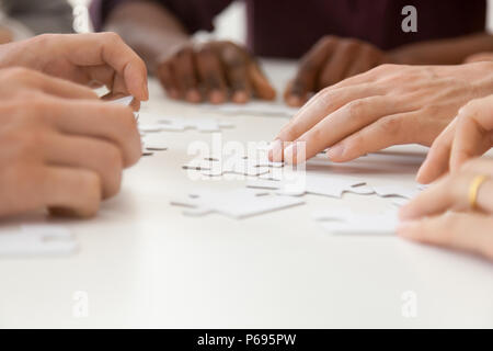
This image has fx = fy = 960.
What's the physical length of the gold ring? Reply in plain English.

Estimated 1.8 cm.

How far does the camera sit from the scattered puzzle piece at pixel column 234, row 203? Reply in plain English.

Approximately 58.9 cm.

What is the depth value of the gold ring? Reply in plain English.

The camera is 52.5 cm from the gold ring.

